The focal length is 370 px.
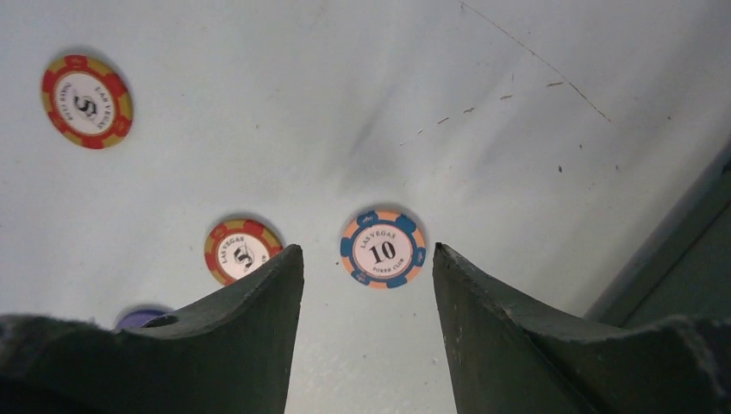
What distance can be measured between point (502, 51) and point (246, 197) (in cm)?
12.7

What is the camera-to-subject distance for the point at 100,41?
6.11 inches

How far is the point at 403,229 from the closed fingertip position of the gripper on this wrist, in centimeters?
3.0

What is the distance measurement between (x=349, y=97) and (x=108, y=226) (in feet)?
0.450

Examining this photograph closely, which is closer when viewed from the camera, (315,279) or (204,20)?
(204,20)

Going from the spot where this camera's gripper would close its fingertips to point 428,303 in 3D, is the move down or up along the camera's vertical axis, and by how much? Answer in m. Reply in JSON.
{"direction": "down", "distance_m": 0.030}

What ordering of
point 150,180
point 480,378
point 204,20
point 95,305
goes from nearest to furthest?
point 480,378 → point 204,20 → point 150,180 → point 95,305

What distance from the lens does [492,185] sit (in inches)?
6.43

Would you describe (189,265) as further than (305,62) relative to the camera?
Yes

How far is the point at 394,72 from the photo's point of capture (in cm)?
15.1

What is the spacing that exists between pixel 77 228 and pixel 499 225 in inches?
8.17

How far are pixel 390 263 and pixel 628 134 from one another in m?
0.116

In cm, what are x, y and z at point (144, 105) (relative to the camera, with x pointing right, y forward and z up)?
(-9.9, 16.3, 4.6)

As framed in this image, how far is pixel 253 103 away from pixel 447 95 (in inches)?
3.25

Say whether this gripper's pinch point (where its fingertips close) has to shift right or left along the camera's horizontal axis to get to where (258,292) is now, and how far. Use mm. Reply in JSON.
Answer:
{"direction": "left", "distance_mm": 27}

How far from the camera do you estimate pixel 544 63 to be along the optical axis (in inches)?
5.75

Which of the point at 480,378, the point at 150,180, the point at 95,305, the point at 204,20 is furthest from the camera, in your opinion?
the point at 95,305

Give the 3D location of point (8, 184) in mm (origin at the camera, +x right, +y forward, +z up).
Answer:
(-177, 180, 12)

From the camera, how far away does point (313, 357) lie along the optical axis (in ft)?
0.659

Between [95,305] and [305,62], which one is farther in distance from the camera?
[95,305]

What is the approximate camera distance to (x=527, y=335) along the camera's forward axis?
0.060 m

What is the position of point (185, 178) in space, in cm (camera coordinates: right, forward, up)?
(-8.5, 17.2, 1.4)

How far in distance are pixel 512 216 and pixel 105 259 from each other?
0.668ft

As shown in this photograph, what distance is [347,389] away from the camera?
8.13 inches

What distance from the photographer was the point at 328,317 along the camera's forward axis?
7.56 inches

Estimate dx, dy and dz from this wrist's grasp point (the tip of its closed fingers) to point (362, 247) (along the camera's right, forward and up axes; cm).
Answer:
(-0.2, 2.8, -0.2)

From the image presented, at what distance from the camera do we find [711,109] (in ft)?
0.482
